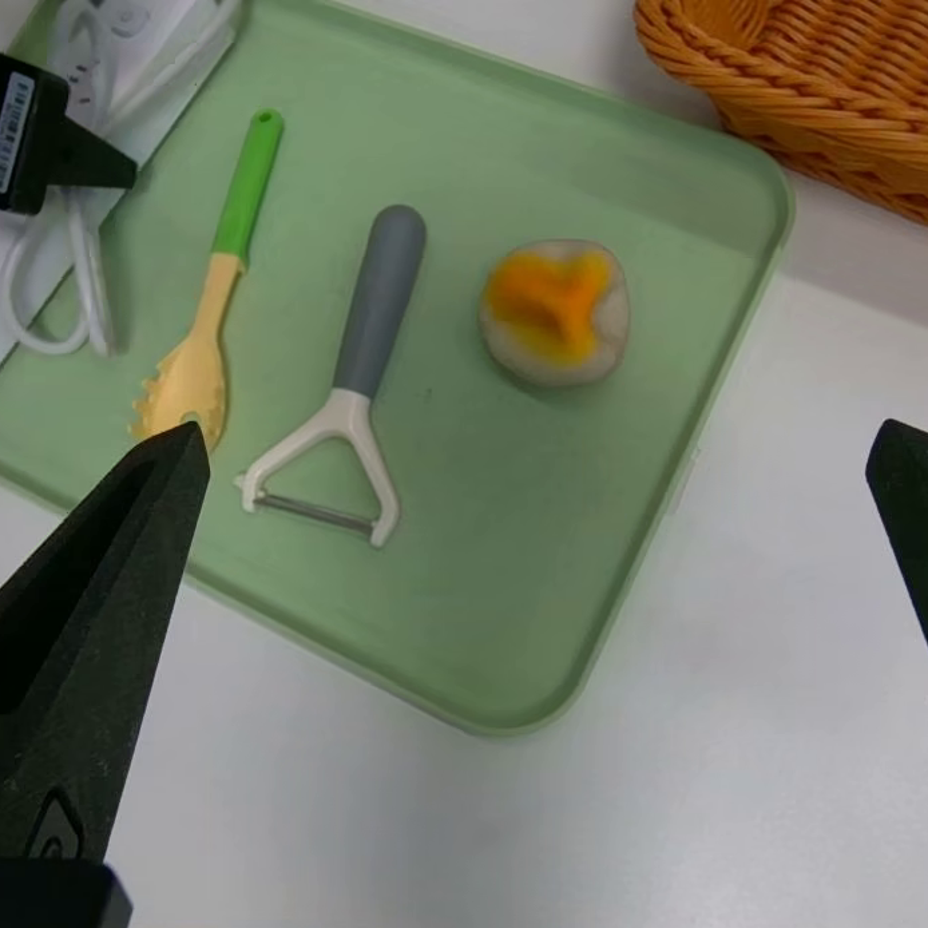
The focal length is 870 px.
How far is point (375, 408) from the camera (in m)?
0.37
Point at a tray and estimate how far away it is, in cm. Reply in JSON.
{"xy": [461, 617], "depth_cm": 34.4}
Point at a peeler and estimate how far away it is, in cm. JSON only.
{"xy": [396, 232], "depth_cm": 36.5}
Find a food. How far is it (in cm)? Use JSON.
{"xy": [556, 302], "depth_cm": 32.3}
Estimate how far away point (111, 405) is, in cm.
38.6
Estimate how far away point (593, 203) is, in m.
0.38
